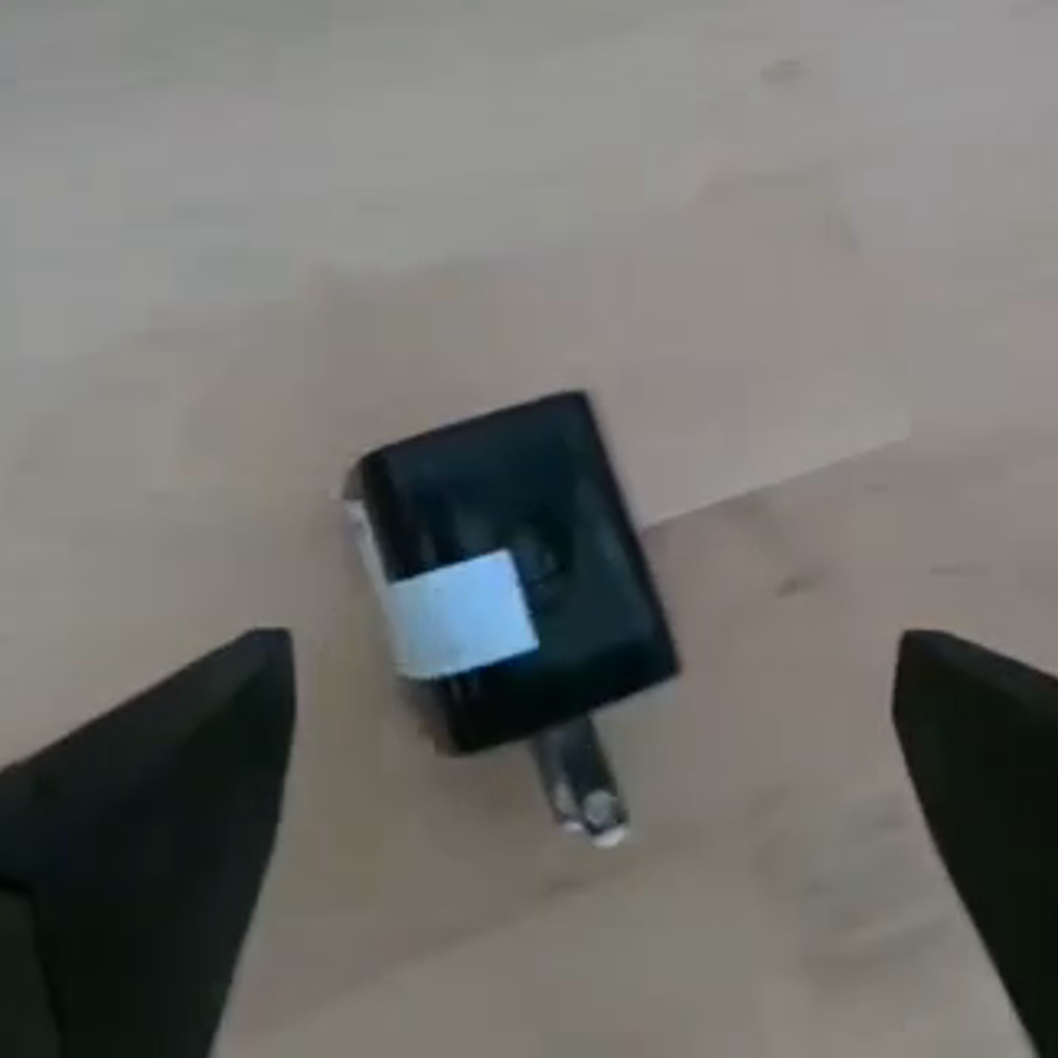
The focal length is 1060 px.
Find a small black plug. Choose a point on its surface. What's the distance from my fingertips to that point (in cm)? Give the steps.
Where the fingertips would meet: pixel (593, 667), depth: about 11.0 cm
Small black plug: pixel (514, 576), depth: about 12.5 cm
Forward = object depth - fingertip depth = 12.5 - 11.0 = 1.5 cm
Right of the fingertips: about -0.8 cm
Down from the fingertips: about -0.8 cm
Total distance = sqrt(forward^2 + right^2 + down^2) = sqrt(1.5^2 + (-0.8)^2 + (-0.8)^2) = 1.9 cm
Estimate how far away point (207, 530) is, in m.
0.149
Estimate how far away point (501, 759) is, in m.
0.154
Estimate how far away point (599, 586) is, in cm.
12.7
